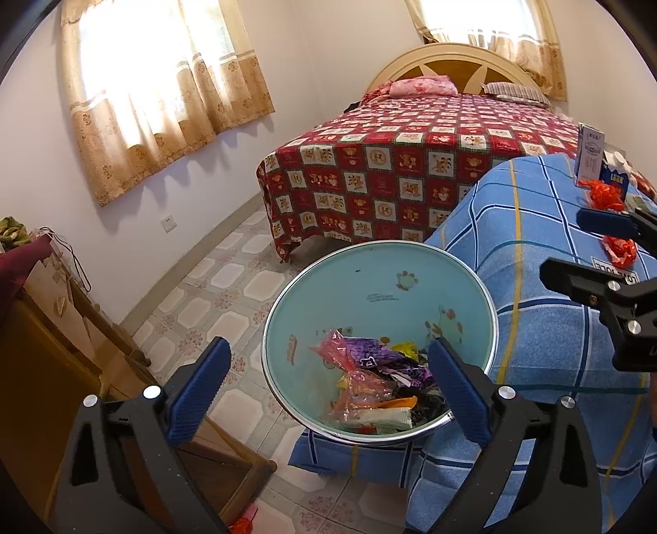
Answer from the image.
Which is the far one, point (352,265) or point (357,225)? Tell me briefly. Looks like point (357,225).
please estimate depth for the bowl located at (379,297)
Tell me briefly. 34.3cm, roughly.
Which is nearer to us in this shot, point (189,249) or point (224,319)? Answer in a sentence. It looks like point (224,319) is nearer.
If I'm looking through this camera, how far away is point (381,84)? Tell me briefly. Approximately 202.9cm.
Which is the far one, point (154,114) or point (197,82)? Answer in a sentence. Point (197,82) is farther.
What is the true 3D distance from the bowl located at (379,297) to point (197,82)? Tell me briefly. Just about 174.0cm.
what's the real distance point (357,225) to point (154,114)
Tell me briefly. Around 132.4cm.
